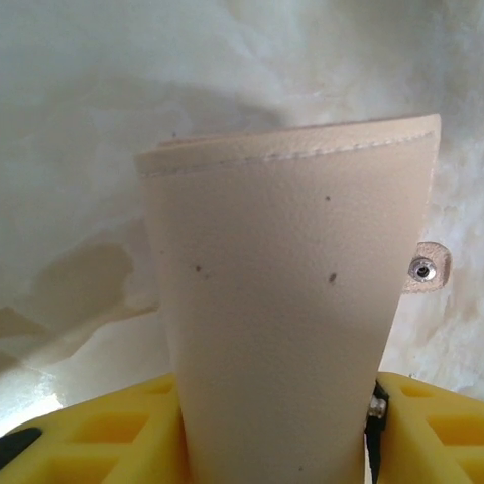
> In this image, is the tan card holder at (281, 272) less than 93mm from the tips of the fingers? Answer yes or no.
Yes
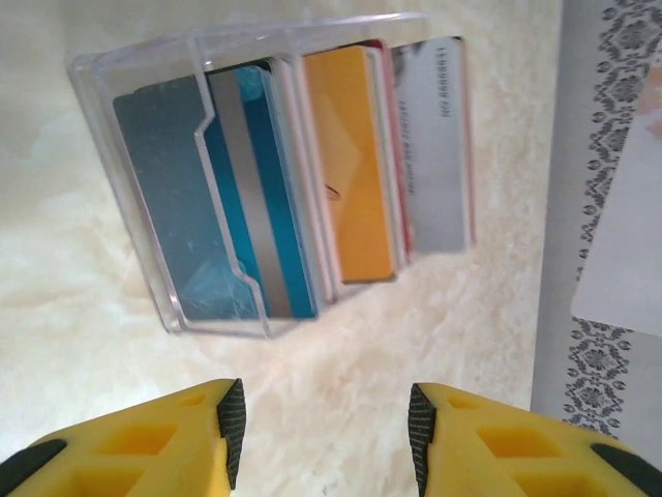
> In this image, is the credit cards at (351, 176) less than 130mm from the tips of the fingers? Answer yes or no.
Yes
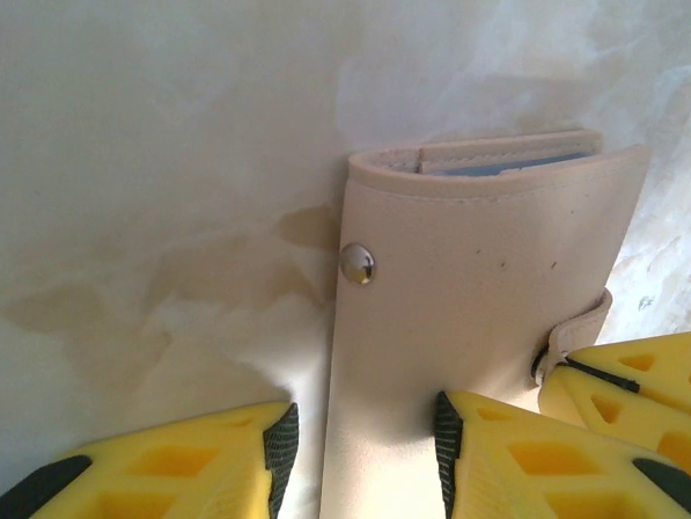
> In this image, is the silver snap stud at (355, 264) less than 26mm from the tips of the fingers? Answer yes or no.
No
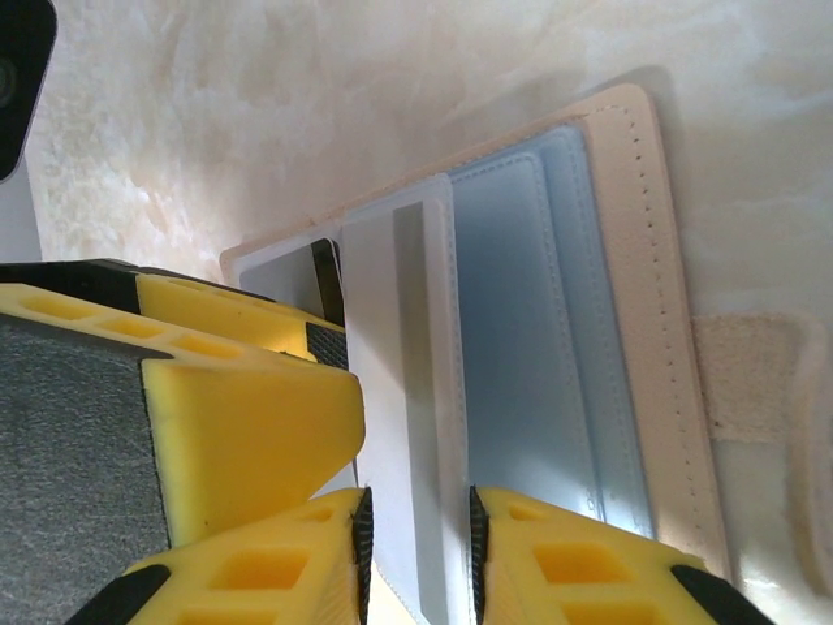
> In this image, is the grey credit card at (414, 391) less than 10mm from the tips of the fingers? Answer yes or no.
No
